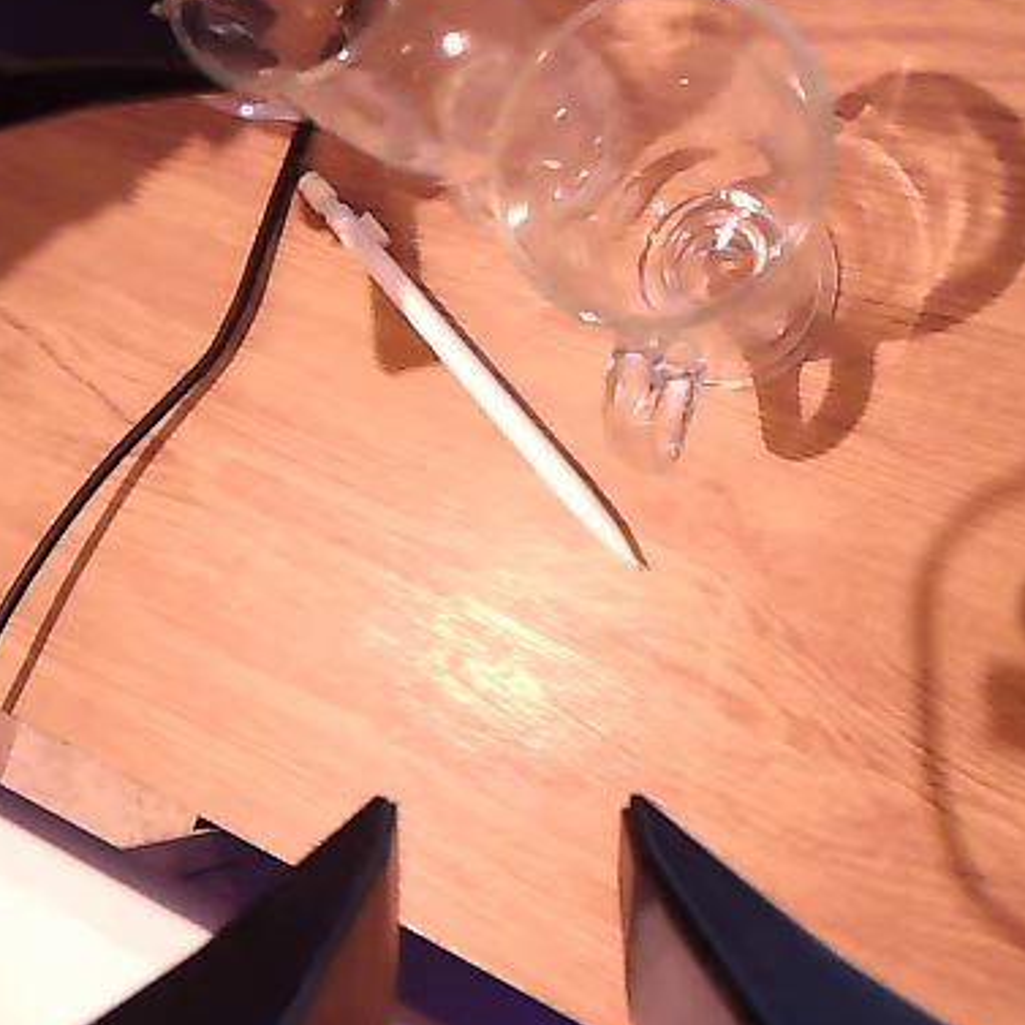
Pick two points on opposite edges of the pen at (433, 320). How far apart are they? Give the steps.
Actual size ≈ 15.1 cm
Endpoints: (308, 172), (639, 565)
Size in pixels = sqrt((639 - 308)^2 + (565 - 172)^2) = 514 px
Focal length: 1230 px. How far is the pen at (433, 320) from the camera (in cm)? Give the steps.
Depth = focal length * actual size / size in pixels = 1230 * 15.1 / 514 = 36.1 cm
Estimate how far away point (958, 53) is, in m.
0.31
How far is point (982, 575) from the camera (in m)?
0.31
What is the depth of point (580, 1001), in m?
0.34
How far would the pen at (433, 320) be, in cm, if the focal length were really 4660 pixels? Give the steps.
Depth = focal length * actual size / size in pixels = 4660 * 15.1 / 514 = 136.9 cm
